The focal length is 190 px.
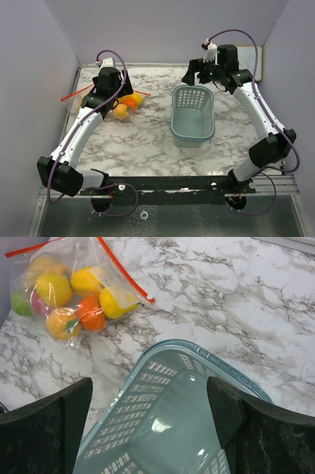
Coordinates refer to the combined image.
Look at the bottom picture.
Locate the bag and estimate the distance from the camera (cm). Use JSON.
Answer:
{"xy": [69, 281], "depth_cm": 48.5}

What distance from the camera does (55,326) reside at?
0.43 meters

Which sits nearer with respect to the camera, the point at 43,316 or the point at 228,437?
the point at 228,437

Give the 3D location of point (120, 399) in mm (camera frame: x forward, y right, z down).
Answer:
(287, -56, 63)

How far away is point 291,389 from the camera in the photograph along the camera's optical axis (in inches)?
14.26

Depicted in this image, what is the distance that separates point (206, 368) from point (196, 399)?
15.3 cm

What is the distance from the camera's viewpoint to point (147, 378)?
31.7 centimetres

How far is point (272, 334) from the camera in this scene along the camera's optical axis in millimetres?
386

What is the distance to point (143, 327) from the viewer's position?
1.563 feet

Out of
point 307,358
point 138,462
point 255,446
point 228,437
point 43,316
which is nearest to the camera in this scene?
point 255,446

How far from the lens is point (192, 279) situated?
45.5cm

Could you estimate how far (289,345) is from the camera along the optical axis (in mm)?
373

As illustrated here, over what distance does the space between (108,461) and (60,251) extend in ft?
1.77

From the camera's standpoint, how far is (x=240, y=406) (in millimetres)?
91

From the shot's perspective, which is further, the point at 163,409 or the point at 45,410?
the point at 163,409

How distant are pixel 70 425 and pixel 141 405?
27.3 cm

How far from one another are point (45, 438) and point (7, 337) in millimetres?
701

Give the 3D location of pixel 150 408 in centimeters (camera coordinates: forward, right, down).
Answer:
(43.6, -1.7, 11.6)
